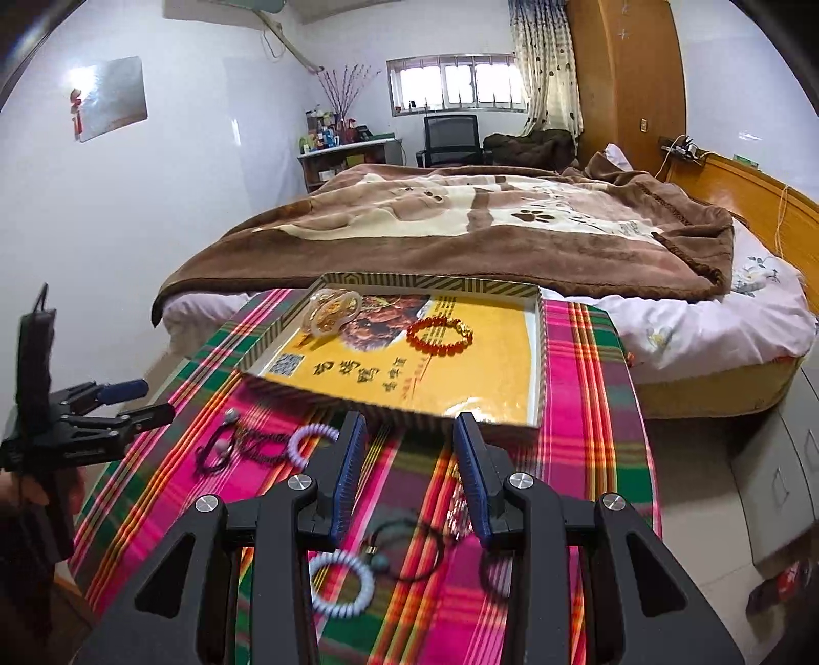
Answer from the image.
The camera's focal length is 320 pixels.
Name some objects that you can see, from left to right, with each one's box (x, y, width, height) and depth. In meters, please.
brown blanket: [152, 154, 581, 171]; 0.774 m
black cord bracelet: [195, 422, 40, 54]; 0.272 m
black cord bracelet: [363, 518, 83, 66]; 0.190 m
red beaded bracelet: [407, 316, 66, 40]; 0.357 m
black office chair: [416, 114, 68, 54]; 2.115 m

